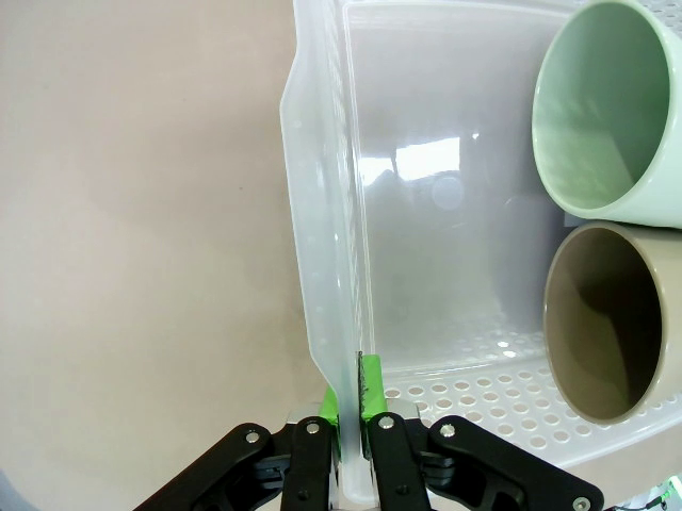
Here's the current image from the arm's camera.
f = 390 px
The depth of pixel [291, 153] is 8.9 centimetres.
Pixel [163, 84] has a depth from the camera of 16.2 centimetres.
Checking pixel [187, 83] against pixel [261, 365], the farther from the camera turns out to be pixel [261, 365].
